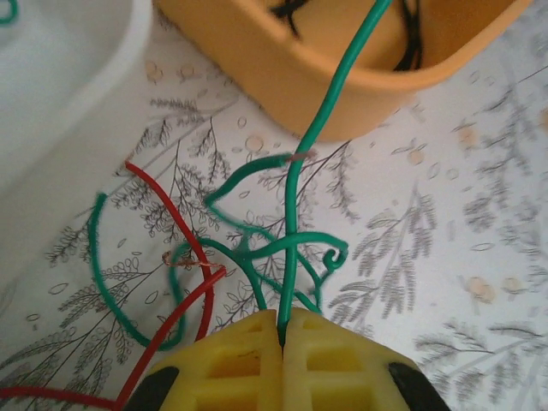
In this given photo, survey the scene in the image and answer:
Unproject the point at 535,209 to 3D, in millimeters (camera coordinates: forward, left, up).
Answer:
(186, -146, -2)

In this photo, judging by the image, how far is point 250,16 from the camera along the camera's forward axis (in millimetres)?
112

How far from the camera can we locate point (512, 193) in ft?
0.613

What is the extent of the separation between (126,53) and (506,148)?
0.207 m

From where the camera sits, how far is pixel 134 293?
5.44 inches

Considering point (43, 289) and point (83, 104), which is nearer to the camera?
point (83, 104)

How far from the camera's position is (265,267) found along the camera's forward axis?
0.151 m

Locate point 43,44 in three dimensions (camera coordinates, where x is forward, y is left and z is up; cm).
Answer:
(16.4, 11.6, 8.0)

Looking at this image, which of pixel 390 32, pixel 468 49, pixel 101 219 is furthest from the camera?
pixel 390 32

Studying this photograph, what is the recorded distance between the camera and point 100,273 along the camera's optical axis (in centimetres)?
13.8

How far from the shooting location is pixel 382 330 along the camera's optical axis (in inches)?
5.91

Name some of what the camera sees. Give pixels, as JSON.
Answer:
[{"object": "green cable", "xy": [294, 197]}]

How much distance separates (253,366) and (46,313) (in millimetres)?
104

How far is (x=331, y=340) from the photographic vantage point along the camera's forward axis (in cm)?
7.3

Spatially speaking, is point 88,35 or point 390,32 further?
point 390,32

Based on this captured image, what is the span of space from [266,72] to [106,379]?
0.136 meters

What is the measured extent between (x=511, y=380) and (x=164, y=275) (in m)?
0.165

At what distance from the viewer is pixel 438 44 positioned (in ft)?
0.666
